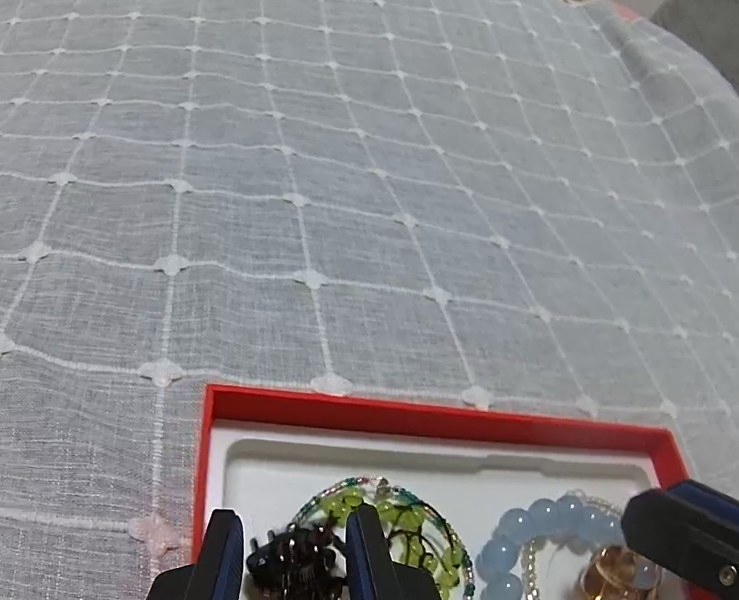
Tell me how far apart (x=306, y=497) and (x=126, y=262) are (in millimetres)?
161

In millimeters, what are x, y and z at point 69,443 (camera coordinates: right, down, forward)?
(-108, 50, 166)

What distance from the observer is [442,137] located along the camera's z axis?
0.491 meters

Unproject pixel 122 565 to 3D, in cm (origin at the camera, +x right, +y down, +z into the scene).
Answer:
(-7.8, 8.3, 14.2)

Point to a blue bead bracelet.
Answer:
(512, 542)

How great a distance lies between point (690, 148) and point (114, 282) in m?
0.663

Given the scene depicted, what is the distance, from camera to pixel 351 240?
310 millimetres

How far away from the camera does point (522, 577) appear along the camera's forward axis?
0.147 m

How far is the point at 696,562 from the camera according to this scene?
4.30 inches

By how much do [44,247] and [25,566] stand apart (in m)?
0.165

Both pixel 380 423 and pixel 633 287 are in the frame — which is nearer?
pixel 380 423

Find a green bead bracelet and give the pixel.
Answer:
(434, 542)

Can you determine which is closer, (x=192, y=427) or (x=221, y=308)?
(x=192, y=427)

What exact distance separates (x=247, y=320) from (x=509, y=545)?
14.9 centimetres

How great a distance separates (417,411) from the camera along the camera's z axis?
0.157 m

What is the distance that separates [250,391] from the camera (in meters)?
0.141

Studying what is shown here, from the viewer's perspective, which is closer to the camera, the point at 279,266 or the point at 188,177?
the point at 279,266

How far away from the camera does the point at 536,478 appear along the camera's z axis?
0.173m

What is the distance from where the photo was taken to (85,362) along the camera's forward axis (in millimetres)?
194

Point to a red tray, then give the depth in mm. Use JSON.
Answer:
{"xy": [431, 416], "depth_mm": 159}
